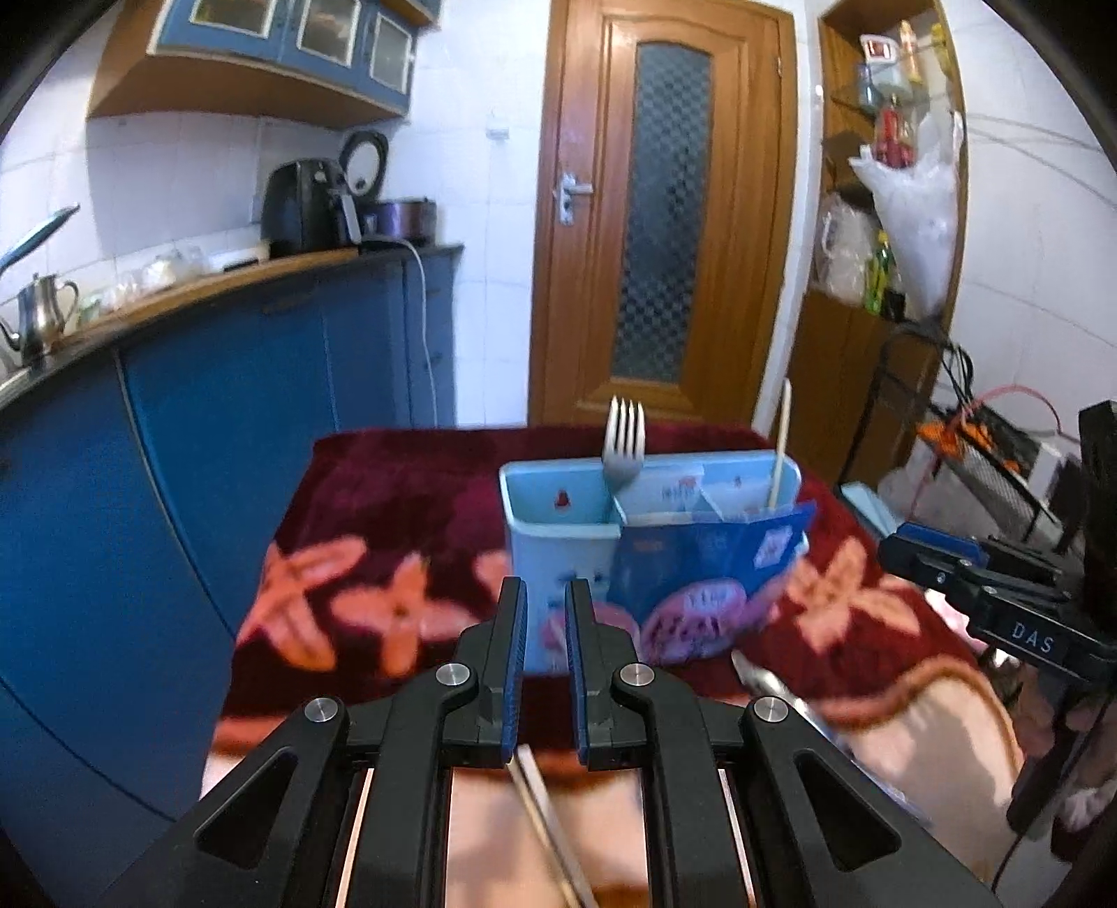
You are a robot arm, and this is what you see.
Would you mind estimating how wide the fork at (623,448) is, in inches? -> 1.0
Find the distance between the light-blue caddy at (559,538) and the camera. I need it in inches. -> 7.6
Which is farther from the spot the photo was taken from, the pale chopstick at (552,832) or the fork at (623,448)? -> fork
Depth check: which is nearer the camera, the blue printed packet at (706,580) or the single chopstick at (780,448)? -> blue printed packet
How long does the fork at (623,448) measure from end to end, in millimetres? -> 58
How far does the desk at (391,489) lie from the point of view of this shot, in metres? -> 0.395
